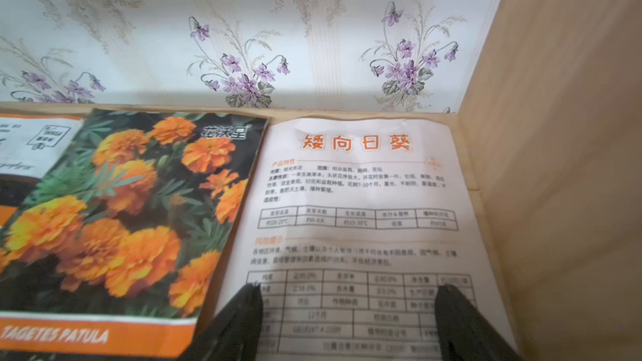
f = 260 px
Input: left or right to line up w/ the marigold packet @ x=130, y=211?
Output: left
Input: Would moving the gripper 5 cm in its pointing direction leave it still before the marigold packet @ x=130, y=211? Answer yes or no.
Output: no
